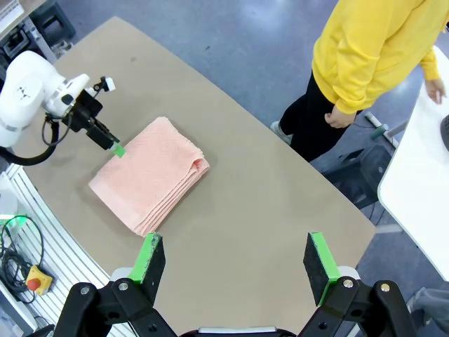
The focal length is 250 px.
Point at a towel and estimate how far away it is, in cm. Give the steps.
Pixel: (151, 184)
Edges: (113, 213), (187, 139)
Span in pixels = sqrt((187 - 113)**2 + (213 - 139)**2) = 105 px
Physical span ~ 25.7 cm
Distance from the camera = focal length * physical span / span in pixels = 250 * 25.7 / 105 = 61.2 cm
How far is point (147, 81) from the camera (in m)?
0.72
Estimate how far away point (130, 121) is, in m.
0.69
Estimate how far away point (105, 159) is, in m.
0.65
